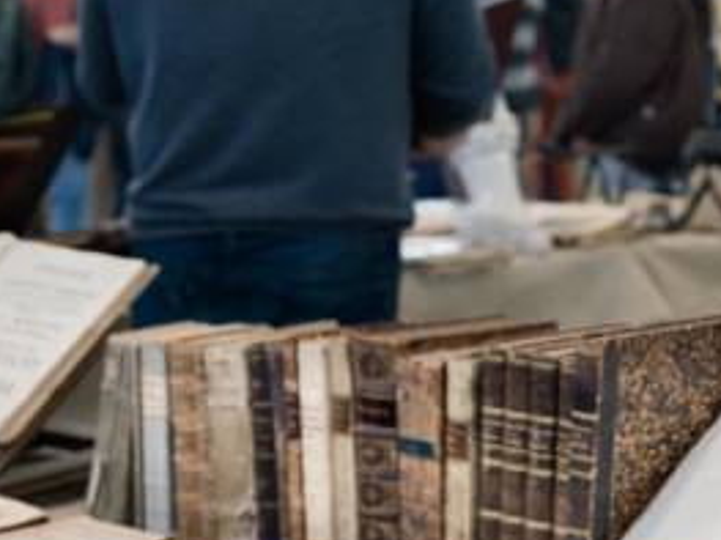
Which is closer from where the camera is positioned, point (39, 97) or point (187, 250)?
point (187, 250)

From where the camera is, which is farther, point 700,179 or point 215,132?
point 700,179

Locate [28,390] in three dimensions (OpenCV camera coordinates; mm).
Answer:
(-331, 121, 2323)

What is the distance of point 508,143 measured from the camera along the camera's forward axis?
405cm

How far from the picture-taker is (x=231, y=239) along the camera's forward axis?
2.85m

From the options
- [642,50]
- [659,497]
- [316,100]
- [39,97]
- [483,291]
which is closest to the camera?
[659,497]

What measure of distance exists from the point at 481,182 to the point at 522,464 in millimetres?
2314

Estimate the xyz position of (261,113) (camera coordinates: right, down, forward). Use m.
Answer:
(-0.12, -0.19, 2.81)

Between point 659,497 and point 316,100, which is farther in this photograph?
point 316,100

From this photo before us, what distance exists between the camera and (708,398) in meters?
1.77

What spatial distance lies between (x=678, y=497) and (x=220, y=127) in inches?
49.9

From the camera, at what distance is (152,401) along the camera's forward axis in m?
2.05

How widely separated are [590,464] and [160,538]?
0.43 metres

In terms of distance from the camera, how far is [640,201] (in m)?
4.61

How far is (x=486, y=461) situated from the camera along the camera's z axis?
1774 millimetres

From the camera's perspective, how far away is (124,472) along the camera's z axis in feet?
6.98

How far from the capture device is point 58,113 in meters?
3.24

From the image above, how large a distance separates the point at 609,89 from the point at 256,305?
2.63 m

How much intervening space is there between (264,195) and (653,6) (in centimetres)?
269

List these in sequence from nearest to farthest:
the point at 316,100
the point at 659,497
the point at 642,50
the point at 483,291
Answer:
the point at 659,497 < the point at 316,100 < the point at 483,291 < the point at 642,50

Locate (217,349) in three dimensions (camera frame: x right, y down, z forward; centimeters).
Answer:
(-12, 7, 202)

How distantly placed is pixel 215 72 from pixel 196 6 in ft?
0.28

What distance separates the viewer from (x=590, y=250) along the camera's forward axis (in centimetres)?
412
